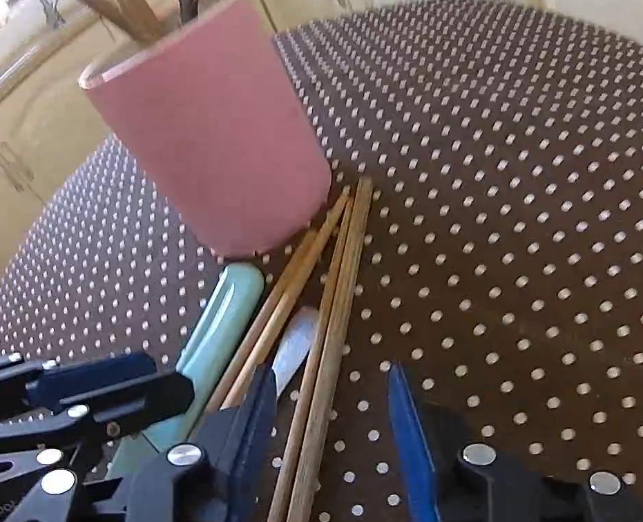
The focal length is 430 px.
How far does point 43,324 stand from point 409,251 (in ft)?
0.80

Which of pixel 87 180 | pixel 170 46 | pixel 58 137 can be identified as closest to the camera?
pixel 170 46

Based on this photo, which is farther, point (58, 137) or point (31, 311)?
point (58, 137)

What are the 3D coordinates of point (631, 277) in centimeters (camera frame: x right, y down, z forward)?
(12.3, 0.6, 13.7)

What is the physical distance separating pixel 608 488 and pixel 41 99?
4.036 feet

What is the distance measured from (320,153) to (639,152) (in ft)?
0.56

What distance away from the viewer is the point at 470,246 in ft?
0.57

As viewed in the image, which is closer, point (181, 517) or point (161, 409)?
point (181, 517)

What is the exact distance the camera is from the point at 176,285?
8.68 inches

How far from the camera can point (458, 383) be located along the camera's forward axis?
5.57 inches

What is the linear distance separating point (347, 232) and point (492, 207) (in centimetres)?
6.8

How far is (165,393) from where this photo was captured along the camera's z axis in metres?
0.15

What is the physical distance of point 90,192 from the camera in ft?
1.08

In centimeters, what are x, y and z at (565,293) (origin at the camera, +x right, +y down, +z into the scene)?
(9.5, 1.2, 14.7)

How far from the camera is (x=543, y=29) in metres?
0.26

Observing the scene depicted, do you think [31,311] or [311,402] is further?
[31,311]

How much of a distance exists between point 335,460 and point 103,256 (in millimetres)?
210

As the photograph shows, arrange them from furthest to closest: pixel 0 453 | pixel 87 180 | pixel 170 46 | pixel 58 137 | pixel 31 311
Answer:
pixel 58 137 > pixel 87 180 > pixel 31 311 > pixel 170 46 > pixel 0 453

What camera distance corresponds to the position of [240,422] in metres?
0.09

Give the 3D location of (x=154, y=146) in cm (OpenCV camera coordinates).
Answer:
(-7.3, -5.1, 17.3)

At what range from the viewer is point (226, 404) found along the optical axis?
16.5cm

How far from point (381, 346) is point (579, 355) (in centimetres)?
7.6

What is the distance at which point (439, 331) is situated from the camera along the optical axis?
15.6cm
